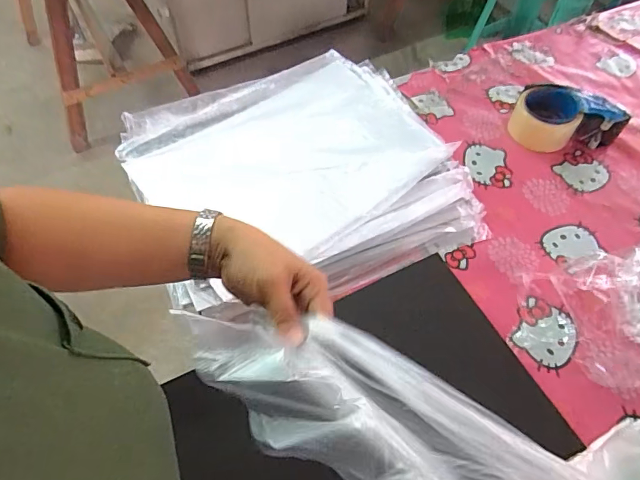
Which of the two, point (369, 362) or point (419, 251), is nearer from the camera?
point (369, 362)

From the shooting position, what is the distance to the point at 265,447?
1.037 ft

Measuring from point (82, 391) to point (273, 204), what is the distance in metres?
0.400

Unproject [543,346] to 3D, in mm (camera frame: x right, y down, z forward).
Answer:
(264, 126, 536)

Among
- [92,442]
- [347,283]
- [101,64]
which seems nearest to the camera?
[92,442]

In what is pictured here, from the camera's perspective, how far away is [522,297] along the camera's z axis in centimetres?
57.3

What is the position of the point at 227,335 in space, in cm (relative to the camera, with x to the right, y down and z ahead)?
(-6.7, 7.0, 33.1)

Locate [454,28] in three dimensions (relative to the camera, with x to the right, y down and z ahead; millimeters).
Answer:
(590, -924, 1983)

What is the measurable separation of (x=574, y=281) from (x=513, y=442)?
0.362 metres

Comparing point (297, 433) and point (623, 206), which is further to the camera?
point (623, 206)

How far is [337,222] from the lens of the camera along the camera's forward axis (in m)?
0.573

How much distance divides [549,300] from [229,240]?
413 mm

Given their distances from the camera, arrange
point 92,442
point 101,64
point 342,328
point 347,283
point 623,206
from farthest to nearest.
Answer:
1. point 101,64
2. point 623,206
3. point 347,283
4. point 342,328
5. point 92,442

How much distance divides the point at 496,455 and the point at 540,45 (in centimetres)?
83.3

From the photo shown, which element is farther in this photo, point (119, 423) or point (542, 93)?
point (542, 93)

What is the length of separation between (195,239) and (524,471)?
11.59 inches

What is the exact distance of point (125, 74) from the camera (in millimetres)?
1560

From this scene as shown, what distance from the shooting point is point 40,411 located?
20.9 cm

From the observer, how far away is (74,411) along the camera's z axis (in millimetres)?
224

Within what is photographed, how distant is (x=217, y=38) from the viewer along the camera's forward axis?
1.828 meters

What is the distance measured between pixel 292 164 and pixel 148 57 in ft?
5.459

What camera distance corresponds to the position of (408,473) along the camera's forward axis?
266mm

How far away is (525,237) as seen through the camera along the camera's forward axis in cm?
62.2
